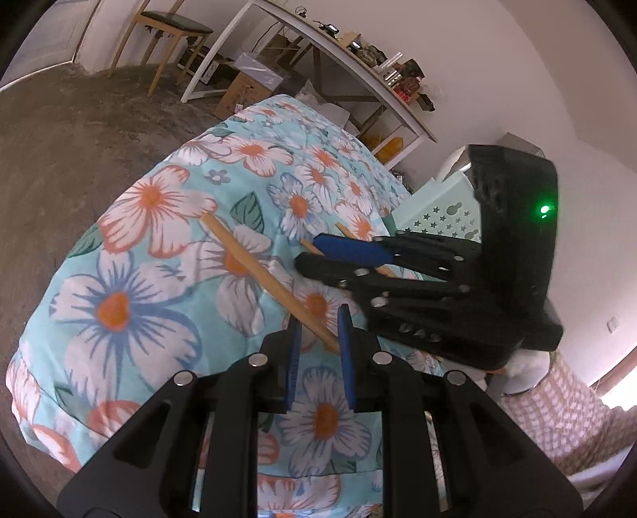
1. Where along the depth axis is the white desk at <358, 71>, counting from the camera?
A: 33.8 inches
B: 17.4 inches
A: 33.8 inches
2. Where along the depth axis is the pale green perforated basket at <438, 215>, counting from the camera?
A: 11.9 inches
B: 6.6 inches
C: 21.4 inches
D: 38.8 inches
A: 11.9 inches
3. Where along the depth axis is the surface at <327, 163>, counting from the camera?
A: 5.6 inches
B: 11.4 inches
B: 11.4 inches
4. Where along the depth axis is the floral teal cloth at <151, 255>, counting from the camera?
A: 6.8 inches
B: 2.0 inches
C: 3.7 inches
C: 3.7 inches
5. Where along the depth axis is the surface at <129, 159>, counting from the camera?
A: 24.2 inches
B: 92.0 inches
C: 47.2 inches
A: 24.2 inches
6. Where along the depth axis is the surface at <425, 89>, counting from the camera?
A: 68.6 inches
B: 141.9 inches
A: 68.6 inches
